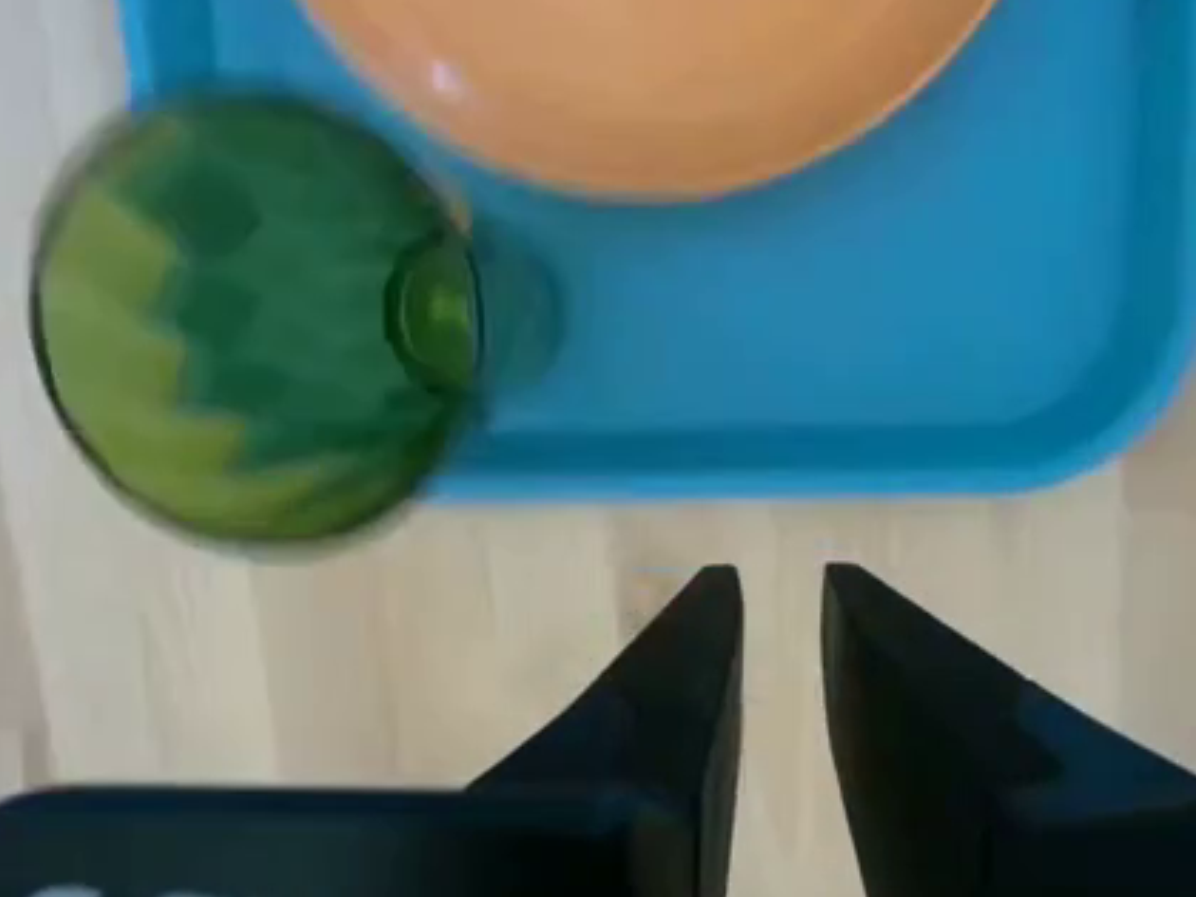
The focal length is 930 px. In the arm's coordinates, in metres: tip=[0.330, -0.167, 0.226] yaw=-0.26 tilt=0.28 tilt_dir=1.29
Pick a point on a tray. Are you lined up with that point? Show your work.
Tray: at (895, 326)
Going straight down, the gripper lands at: (712, 461)
Offset right in the image ~ 0.068 m
Offset up in the image ~ 0.049 m
Image right, in the arm's axes = (cos(yaw), sin(yaw)) = (cos(-0.26), sin(-0.26)) = (0.966, -0.257)
Image up, in the arm's axes = (-sin(yaw), cos(yaw)) = (0.257, 0.966)
Move = offset right * image right + offset up * image up = 0.068 * (0.966, -0.257) + 0.049 * (0.257, 0.966) = (0.078, 0.030) m
Goal = tip + move = (0.330, -0.167) + (0.078, 0.030) = (0.408, -0.137) m
Distance to move = sqrt(0.078**2 + 0.030**2) = 0.084 m
Lined up (within 0.02 m)? 0.084 >= 0.02, so no
